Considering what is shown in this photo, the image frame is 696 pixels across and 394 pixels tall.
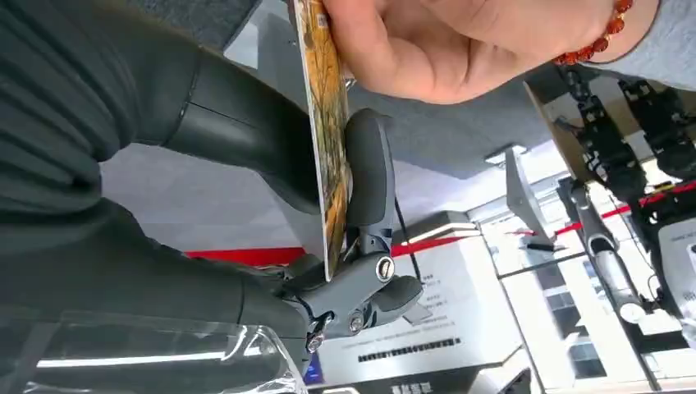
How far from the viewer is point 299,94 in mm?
1160

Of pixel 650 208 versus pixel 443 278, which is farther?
pixel 443 278

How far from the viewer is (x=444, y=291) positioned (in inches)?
216.46

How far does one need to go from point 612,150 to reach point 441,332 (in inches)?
179.67

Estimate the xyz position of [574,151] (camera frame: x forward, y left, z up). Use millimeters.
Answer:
(2036, -1303, 278)

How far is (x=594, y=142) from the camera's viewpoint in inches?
62.31

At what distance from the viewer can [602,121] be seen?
1.580 metres

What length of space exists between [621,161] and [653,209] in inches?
9.48

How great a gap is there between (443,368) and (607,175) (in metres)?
4.700

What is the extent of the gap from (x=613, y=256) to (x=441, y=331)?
170.57 inches

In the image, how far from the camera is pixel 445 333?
17.755 ft

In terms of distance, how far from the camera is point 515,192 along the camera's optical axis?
131.73 inches

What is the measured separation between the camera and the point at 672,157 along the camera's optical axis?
4.285 feet

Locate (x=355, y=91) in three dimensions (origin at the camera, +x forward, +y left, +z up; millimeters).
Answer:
(1827, -37, 556)

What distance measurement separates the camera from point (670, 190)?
4.717 ft
